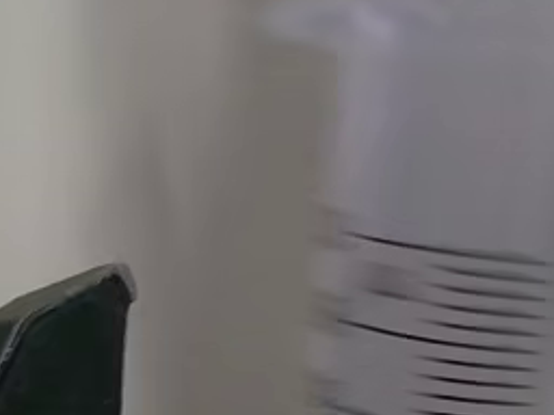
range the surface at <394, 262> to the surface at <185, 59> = 52 mm.
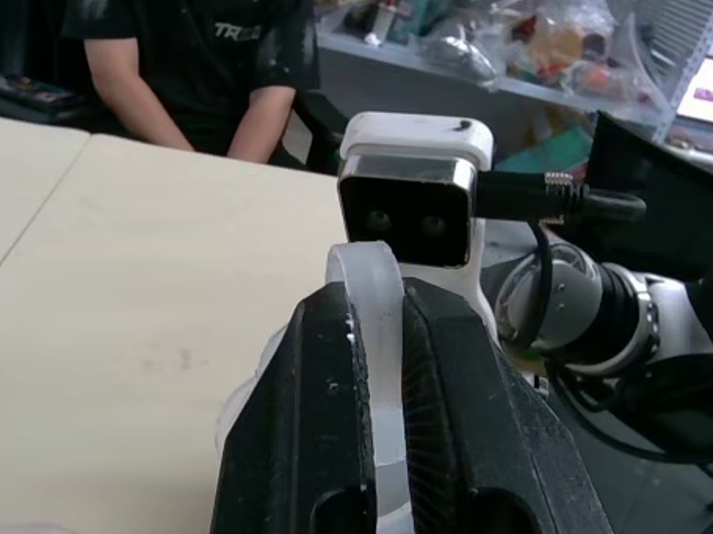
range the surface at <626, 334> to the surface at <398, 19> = 1295 mm.
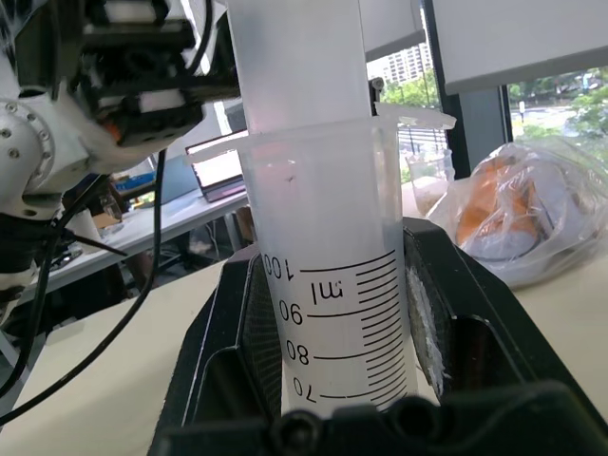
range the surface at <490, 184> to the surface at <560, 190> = 69 mm.
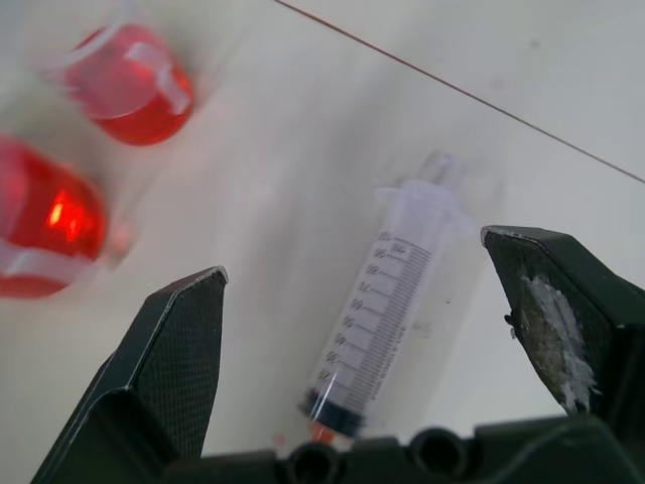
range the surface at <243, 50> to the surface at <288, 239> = 124 mm.
